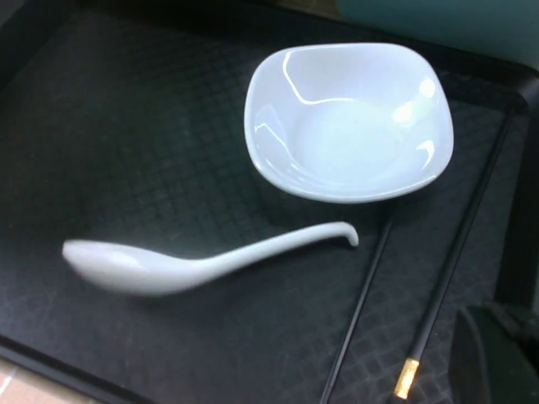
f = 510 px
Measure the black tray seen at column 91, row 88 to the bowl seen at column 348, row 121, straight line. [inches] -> 7.5 in
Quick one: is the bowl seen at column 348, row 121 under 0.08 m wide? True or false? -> false
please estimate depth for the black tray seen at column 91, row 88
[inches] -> 14.8 in
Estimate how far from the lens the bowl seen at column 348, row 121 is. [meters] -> 0.352 m
